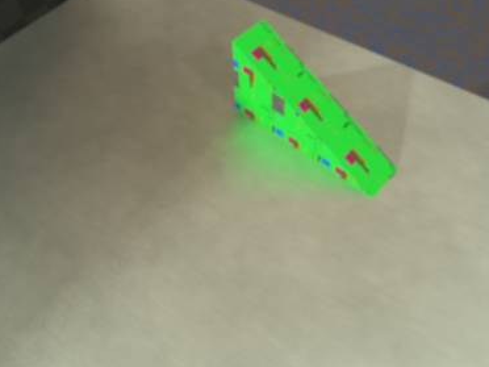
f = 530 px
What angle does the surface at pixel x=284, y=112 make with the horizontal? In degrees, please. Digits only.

89

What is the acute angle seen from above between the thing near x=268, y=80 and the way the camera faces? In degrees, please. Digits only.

46

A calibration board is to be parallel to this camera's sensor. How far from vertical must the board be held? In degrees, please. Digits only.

54

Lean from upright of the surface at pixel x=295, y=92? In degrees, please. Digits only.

62

